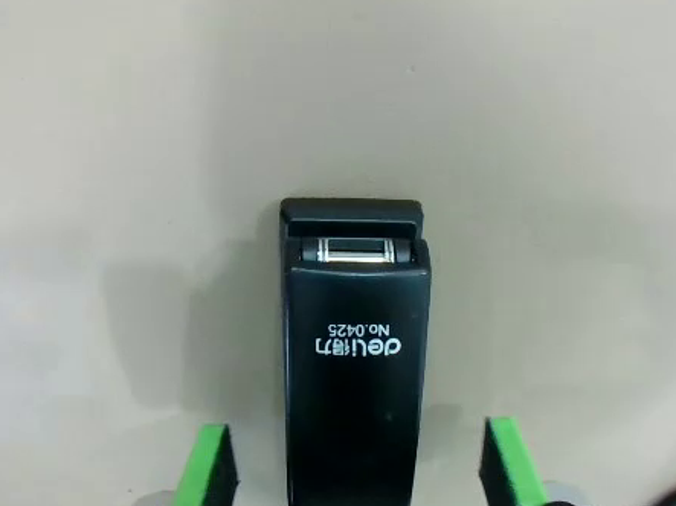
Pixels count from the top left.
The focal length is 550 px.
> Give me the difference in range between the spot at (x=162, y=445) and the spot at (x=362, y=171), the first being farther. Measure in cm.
3.9 cm
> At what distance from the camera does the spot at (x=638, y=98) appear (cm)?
11.6 cm
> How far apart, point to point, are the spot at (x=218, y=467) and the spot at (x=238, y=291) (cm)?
4.4 cm
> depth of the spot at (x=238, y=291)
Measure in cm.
13.7 cm
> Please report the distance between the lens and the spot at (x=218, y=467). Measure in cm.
12.2 cm
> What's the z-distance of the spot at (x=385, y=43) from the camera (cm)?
11.0 cm
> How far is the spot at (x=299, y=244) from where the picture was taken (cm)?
11.0 cm
